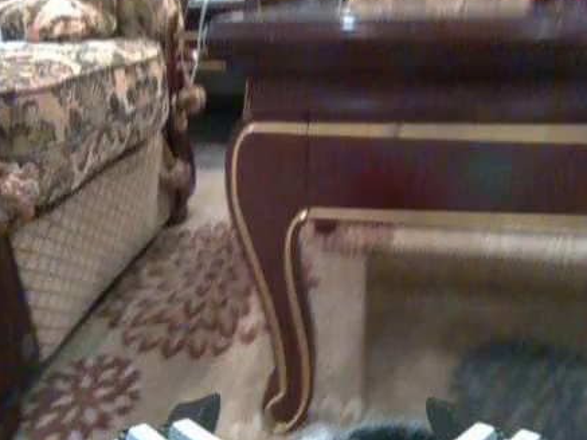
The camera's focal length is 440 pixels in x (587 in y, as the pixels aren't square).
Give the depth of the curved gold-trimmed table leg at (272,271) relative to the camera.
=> around 67.6 centimeters
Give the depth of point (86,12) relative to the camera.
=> around 110.4 centimeters
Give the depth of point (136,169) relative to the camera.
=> around 117.4 centimeters
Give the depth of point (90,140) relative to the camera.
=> around 88.0 centimeters
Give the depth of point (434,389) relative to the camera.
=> around 82.8 centimeters
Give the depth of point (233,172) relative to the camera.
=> around 63.4 centimeters
